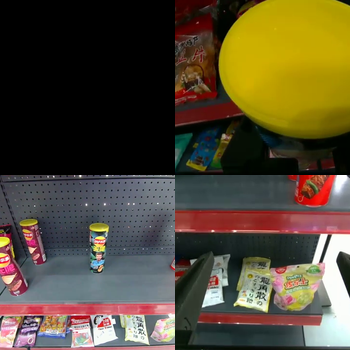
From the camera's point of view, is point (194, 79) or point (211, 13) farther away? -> point (211, 13)
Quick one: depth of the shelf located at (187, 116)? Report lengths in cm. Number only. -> 45
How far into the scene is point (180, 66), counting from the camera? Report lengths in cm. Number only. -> 49
